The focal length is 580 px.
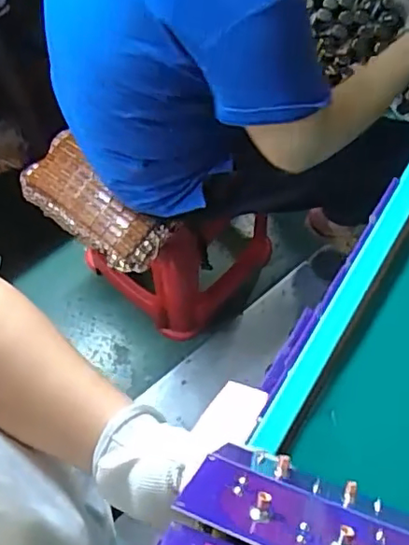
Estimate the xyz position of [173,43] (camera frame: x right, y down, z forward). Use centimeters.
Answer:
(-3.8, -26.7, 66.1)

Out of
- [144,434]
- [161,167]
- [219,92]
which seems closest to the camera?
[144,434]

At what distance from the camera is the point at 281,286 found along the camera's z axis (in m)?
1.480

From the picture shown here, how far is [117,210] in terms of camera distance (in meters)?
1.029

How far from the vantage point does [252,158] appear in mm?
867

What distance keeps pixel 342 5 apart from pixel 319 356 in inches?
44.75

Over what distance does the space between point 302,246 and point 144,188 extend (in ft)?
2.227

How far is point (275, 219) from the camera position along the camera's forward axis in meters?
1.481

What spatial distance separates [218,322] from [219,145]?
2.400 ft

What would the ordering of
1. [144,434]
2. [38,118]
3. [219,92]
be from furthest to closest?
[38,118] → [219,92] → [144,434]

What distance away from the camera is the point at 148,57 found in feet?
2.248

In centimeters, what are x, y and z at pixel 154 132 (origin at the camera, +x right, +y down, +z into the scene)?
(-7.1, -19.7, 79.7)

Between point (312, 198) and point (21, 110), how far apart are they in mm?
807

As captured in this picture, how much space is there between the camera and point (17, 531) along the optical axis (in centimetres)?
24.1

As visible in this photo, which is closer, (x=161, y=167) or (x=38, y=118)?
(x=161, y=167)

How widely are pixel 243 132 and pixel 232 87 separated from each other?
0.248 ft

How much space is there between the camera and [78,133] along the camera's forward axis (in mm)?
940

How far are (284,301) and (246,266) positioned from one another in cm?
12.9

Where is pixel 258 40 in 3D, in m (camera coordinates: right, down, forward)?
(0.061, -0.272, 0.674)

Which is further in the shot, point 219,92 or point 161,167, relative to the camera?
point 161,167

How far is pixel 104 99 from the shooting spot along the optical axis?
0.762m

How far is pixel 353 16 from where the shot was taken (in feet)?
4.315
